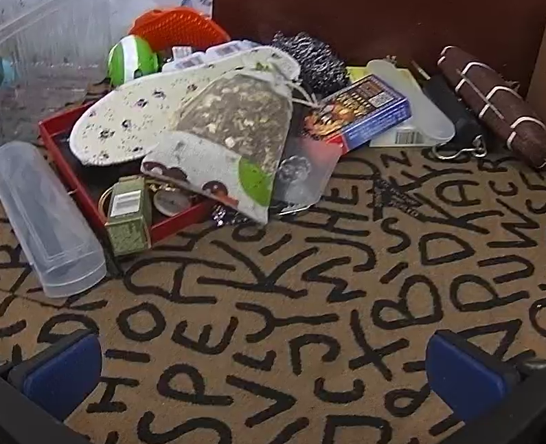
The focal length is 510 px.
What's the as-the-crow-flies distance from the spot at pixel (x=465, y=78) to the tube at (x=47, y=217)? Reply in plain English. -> The straight-line distance between the spot at pixel (x=465, y=78) and the tube at (x=47, y=217) is 35.6 centimeters.
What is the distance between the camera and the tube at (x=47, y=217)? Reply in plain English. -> In this image, the depth of the tube at (x=47, y=217) is roughly 30.3 centimeters.
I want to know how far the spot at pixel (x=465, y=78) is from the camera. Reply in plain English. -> The distance from the camera to the spot at pixel (x=465, y=78) is 41.7 centimeters.
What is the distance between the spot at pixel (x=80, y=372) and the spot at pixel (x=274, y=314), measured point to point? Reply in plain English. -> The actual distance between the spot at pixel (x=80, y=372) and the spot at pixel (x=274, y=314) is close to 17.4 centimeters.
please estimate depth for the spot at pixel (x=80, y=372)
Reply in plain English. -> The distance between the lens and the spot at pixel (x=80, y=372) is 11.7 centimeters.
